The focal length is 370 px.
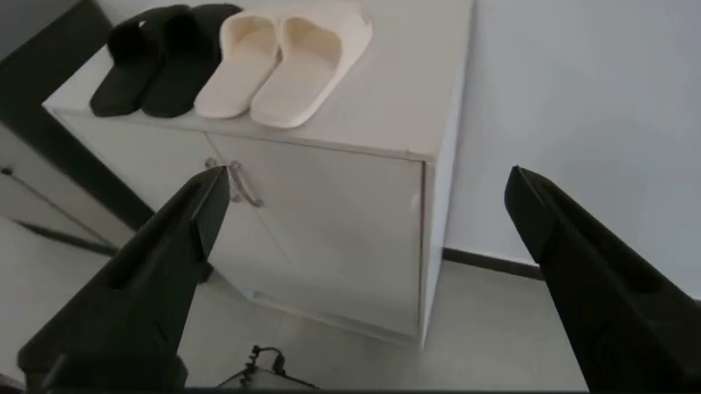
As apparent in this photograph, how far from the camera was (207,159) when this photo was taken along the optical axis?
508mm

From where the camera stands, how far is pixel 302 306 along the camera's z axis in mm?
939

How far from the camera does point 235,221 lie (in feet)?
2.137

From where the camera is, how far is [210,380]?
0.956m

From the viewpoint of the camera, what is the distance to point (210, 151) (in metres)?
0.489

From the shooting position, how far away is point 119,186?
3.106 ft

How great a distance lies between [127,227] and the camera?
98.7 cm

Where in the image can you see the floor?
(347, 357)

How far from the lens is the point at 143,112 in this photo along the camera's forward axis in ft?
1.582
